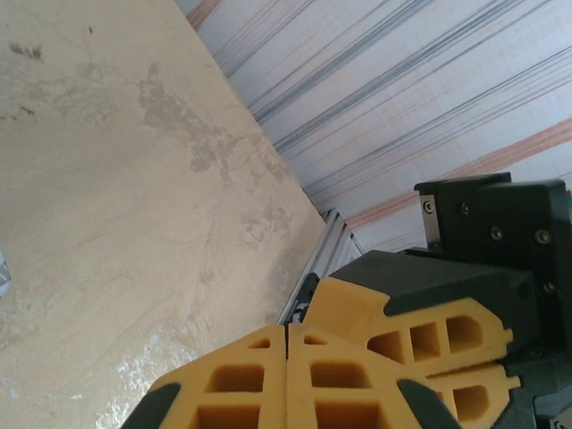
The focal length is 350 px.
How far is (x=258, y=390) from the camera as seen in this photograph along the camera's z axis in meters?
0.072

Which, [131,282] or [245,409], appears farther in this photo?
[131,282]

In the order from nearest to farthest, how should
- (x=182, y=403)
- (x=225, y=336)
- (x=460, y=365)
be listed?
(x=182, y=403) → (x=460, y=365) → (x=225, y=336)

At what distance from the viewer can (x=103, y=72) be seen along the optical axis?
1.395 feet

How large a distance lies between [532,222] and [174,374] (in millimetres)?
110

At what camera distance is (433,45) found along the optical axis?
56.4 cm

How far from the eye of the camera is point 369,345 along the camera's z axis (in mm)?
107

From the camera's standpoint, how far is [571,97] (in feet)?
1.765

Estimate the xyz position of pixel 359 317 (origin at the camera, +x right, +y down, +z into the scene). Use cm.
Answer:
(2.2, 3.0, 9.9)

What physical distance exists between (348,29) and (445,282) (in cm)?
60.1

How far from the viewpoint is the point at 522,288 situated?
10.8 cm

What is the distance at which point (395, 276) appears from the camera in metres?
0.114

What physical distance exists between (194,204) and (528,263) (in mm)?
400

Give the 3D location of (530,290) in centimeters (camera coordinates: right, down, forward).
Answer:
(7.8, 2.4, 10.8)

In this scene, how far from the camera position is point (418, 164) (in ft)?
2.178

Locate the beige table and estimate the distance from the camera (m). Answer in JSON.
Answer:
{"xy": [107, 179], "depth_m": 0.376}

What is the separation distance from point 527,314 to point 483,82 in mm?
578

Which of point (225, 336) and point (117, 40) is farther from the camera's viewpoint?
point (117, 40)
